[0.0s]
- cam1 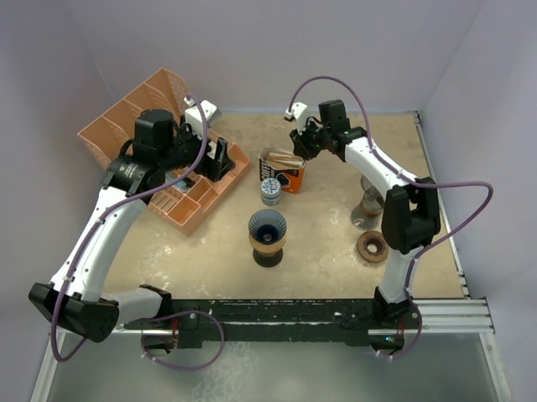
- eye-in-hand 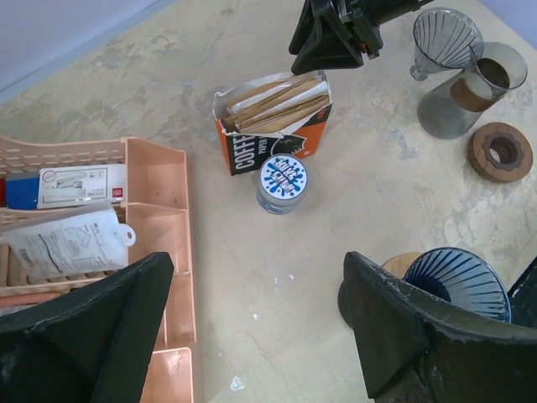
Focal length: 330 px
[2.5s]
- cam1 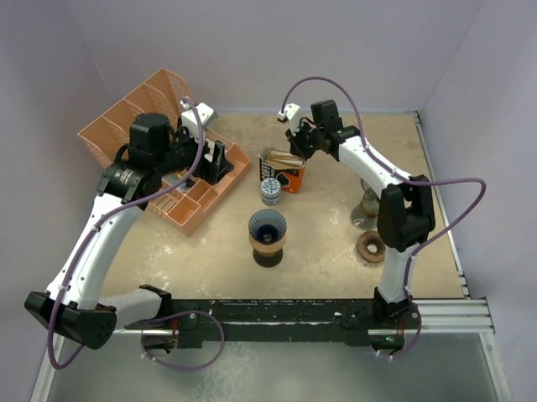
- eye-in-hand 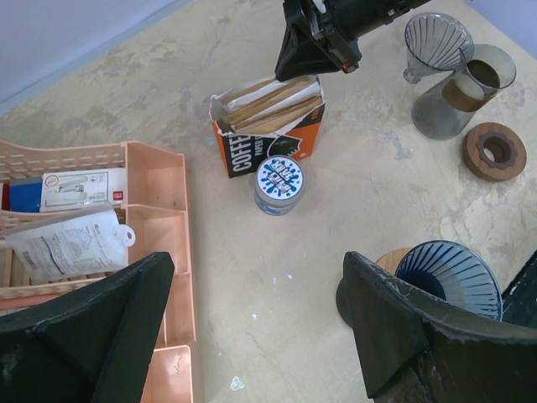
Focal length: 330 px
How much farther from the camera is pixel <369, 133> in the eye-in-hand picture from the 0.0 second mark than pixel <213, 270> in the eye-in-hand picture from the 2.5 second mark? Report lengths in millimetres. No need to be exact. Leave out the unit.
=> 70
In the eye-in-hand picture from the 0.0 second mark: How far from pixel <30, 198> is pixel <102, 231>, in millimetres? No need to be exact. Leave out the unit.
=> 143
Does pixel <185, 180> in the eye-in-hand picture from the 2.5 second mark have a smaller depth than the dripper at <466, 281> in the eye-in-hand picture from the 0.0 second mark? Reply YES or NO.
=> NO
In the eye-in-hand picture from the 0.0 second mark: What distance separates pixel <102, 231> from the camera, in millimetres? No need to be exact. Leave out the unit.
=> 356
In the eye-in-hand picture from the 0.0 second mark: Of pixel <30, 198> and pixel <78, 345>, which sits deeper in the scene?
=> pixel <30, 198>
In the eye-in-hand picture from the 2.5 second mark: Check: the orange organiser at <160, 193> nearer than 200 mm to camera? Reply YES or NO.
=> NO
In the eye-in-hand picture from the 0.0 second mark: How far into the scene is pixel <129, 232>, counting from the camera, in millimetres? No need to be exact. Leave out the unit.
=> 345
